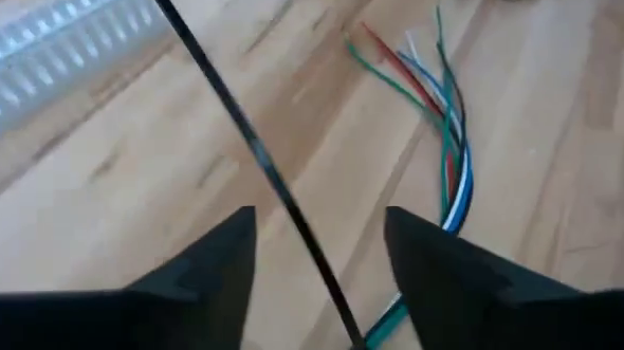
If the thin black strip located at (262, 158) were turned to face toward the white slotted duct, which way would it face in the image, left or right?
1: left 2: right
1

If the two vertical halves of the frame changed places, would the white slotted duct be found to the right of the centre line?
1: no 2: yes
2

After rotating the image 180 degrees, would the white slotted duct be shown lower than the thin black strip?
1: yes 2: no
1

